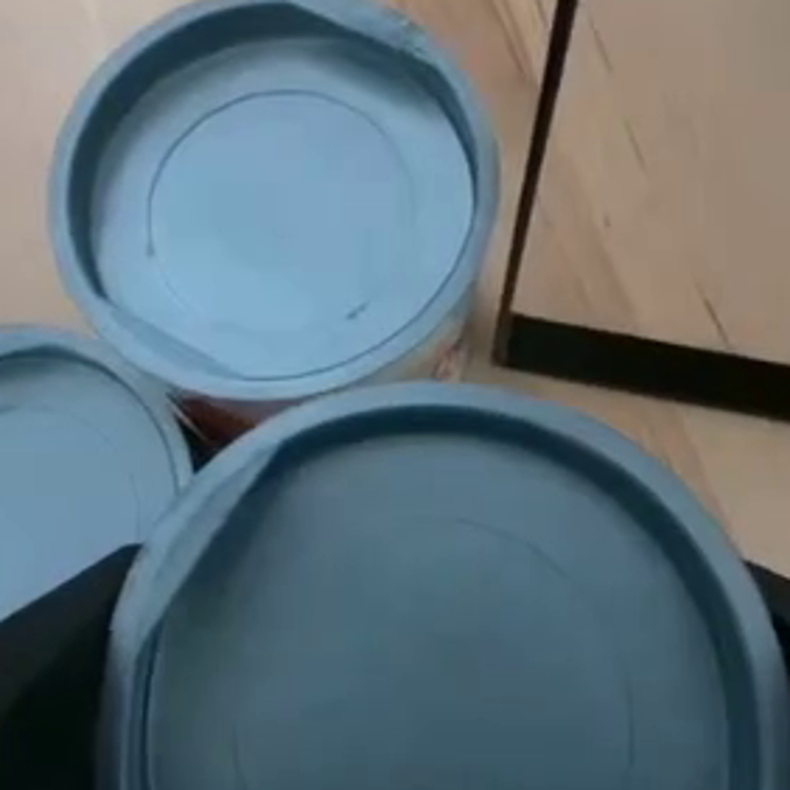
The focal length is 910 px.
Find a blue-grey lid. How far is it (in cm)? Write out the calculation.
Location: (446, 707)
Edge pixels: (110, 652), (777, 652)
Apparent size = 777 - 110 = 667 px
Real size: about 6.1 cm
Distance from the camera = focal length * real size / apparent size = 910 * 6.1 / 667 = 8.3 cm
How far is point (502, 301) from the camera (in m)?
0.181
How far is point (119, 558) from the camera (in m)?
0.100
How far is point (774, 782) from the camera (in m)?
0.079
